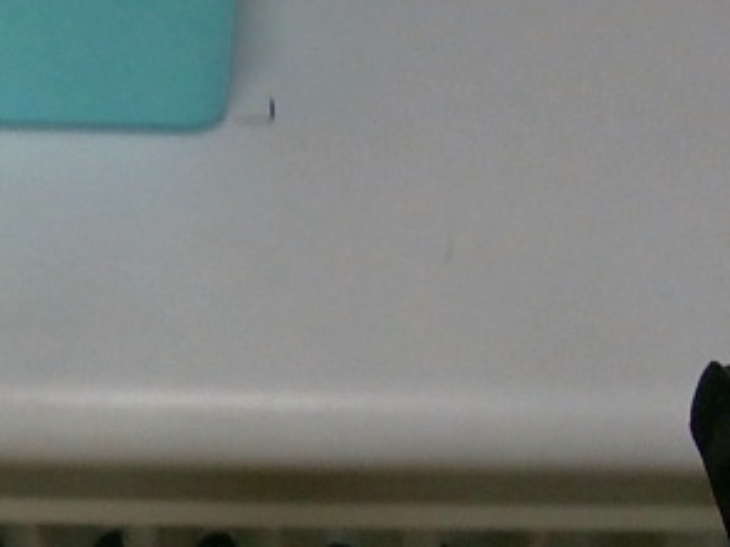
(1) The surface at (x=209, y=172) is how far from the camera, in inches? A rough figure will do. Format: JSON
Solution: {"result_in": 13}
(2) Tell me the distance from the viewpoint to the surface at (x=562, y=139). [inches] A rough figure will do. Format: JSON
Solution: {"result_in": 15}
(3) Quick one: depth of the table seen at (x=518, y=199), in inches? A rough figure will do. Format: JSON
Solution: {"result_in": 14}
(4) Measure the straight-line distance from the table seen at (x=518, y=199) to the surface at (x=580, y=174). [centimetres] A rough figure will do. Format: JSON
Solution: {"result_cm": 3}
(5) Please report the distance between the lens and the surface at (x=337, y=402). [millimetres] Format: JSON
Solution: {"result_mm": 270}
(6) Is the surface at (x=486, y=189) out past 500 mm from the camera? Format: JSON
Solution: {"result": false}
